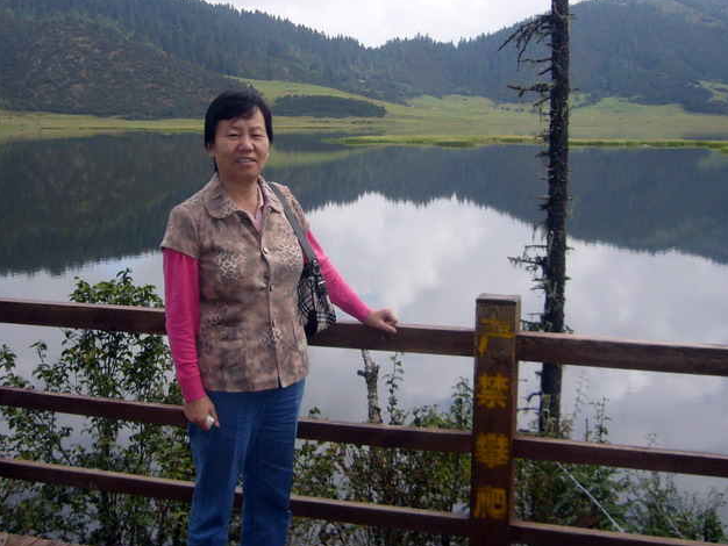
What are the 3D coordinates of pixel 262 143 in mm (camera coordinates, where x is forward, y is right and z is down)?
(2720, -323, -411)

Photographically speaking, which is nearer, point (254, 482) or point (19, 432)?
point (254, 482)

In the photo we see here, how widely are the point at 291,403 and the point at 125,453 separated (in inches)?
168

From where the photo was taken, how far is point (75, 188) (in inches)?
1797

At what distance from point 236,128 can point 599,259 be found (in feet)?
90.7

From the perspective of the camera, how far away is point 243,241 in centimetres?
267

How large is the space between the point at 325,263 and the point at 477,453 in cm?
83

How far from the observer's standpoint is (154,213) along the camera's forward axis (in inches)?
1418

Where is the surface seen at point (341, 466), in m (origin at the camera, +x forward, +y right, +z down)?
(5.99, -0.16, 1.33)

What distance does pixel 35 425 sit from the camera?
6544 mm

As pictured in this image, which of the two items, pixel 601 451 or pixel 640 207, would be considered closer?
pixel 601 451

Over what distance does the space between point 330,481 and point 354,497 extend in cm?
26

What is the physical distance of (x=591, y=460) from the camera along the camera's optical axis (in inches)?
115

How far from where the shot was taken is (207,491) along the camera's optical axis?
2.76 metres

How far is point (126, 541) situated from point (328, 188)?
4142cm

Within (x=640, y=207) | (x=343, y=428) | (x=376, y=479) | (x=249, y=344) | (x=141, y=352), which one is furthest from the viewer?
(x=640, y=207)

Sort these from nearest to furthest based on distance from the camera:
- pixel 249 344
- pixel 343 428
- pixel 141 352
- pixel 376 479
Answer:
pixel 249 344 → pixel 343 428 → pixel 376 479 → pixel 141 352

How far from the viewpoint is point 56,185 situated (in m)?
47.2

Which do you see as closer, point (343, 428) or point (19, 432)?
point (343, 428)

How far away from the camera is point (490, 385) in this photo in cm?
293

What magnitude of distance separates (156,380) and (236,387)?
15.2 feet

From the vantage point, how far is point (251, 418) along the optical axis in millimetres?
2750

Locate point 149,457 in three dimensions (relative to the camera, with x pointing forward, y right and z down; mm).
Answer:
(6386, -1588, 1362)
